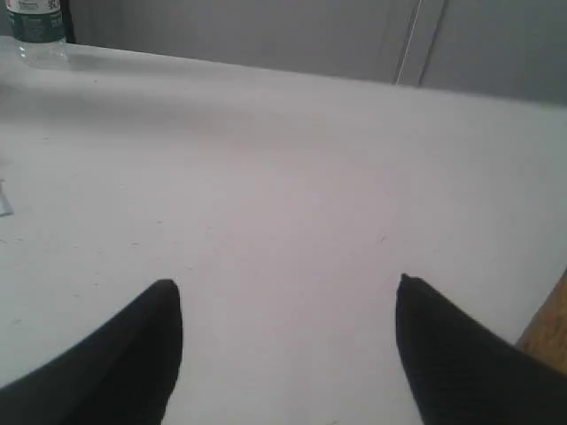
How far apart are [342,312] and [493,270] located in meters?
0.160

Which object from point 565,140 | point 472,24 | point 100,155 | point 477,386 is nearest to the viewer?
point 477,386

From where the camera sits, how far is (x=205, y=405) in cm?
24.8

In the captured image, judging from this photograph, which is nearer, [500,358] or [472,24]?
[500,358]

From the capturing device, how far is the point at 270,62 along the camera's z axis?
0.948 metres

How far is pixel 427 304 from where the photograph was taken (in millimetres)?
99

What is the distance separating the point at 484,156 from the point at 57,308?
1.677 feet

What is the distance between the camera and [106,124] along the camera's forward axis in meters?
0.504

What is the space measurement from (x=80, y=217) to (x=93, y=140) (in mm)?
135

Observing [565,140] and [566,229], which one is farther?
[565,140]

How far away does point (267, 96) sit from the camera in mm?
650

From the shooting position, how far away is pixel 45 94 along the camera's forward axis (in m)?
0.548

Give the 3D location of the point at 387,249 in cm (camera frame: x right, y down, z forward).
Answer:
(9.5, 5.1, 39.1)

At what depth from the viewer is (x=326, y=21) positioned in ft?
2.971

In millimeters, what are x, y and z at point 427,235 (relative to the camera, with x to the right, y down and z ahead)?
(139, 41, 418)

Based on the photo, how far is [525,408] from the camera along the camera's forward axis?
0.063 m

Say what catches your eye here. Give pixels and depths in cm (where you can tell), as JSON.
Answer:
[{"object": "basket", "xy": [548, 323]}, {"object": "green label", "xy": [34, 27], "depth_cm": 58.2}]

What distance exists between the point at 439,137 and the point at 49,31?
1.807 ft
